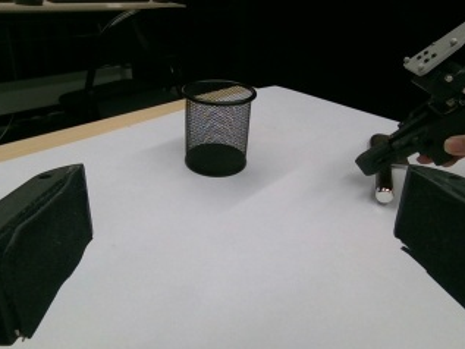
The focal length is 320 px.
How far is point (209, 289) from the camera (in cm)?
25.8
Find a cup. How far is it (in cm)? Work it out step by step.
Pixel: (214, 150)
Edges: (219, 79), (219, 176)
Span in pixels = 176 - 79 = 97 px
Actual span ≈ 12.7 cm
Distance = focal length * actual span / span in pixels = 320 * 12.7 / 97 = 41.9 cm
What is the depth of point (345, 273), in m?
0.279
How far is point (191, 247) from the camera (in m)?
0.297
